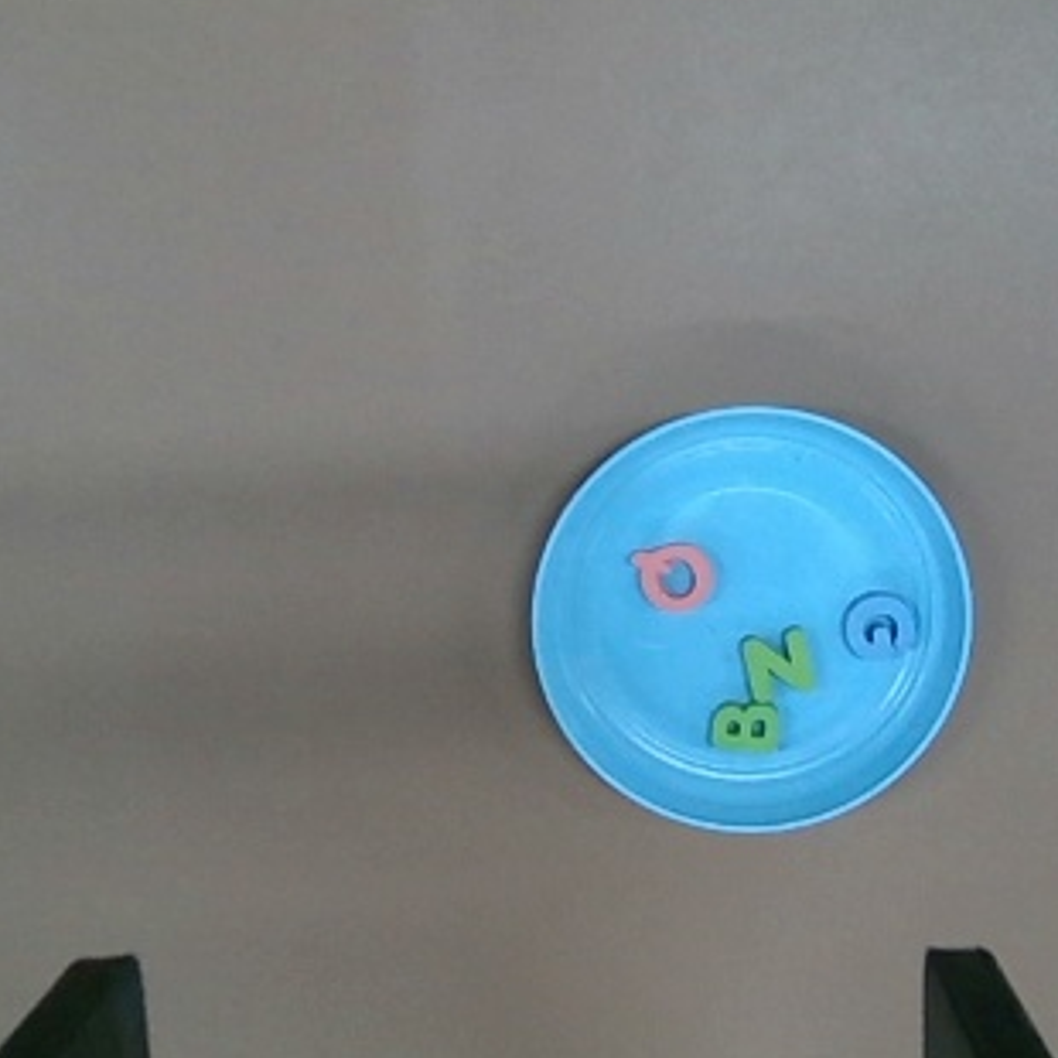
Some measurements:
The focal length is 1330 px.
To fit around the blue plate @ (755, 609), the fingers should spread 7.8 in.
